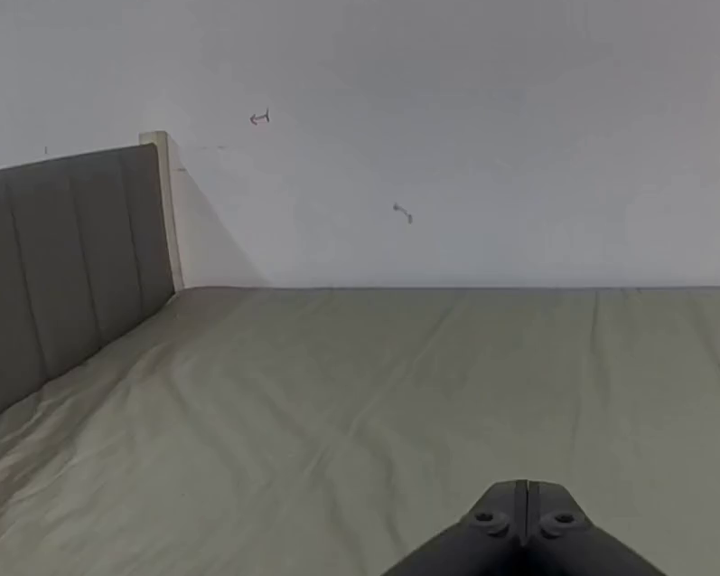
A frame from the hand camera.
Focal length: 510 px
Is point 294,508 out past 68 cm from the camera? No
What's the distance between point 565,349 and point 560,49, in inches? 25.2 in
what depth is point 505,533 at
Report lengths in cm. 8.5 cm
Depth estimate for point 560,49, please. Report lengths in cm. 94.4 cm
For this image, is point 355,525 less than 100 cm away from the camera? Yes
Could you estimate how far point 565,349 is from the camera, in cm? 78.4 cm
